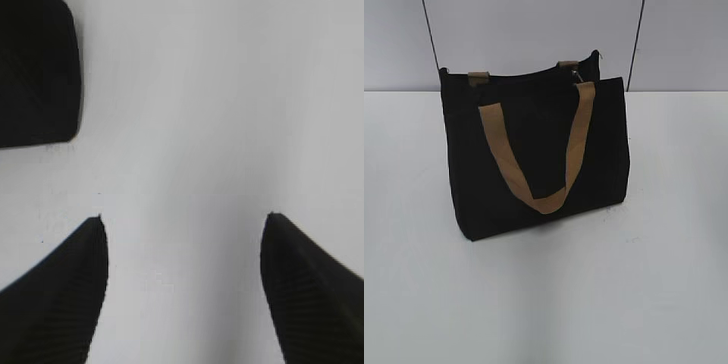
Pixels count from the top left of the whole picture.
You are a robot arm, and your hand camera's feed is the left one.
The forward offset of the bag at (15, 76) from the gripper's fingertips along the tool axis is 22 centimetres.
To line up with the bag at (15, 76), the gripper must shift left.
